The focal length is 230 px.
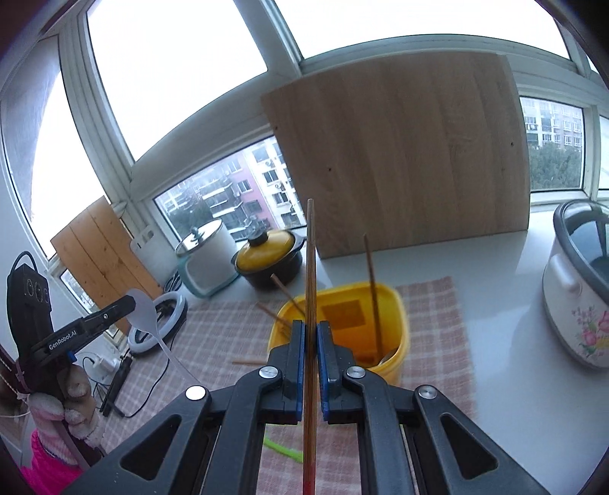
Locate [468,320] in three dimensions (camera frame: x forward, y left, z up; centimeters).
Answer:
(30.5, -26.4, -9.0)

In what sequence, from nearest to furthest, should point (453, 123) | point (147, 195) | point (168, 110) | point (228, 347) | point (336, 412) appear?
point (336, 412)
point (453, 123)
point (228, 347)
point (168, 110)
point (147, 195)

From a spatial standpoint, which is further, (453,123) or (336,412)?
(453,123)

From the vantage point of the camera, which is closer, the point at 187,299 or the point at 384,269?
the point at 384,269

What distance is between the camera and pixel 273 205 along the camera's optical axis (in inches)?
27.20

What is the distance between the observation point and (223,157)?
0.584 m

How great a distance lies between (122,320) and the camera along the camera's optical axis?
60.0cm

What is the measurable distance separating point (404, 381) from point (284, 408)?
0.933ft

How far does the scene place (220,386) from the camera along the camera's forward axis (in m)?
0.381

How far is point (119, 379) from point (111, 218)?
53.5cm

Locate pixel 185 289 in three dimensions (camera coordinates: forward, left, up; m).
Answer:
(0.730, 0.416, -0.085)

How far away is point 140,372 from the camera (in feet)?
1.552

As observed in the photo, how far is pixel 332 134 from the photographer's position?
1.355 feet

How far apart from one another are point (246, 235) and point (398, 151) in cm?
56.0

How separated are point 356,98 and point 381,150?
0.117 meters

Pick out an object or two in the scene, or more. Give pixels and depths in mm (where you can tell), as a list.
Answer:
- yellow utensil bin (396,335)
- clear plastic spoon (147,316)
- brown chopstick (310,267): 139 mm
- floral slow cooker (579,289)

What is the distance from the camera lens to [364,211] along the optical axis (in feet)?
1.602

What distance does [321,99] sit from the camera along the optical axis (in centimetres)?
37.7
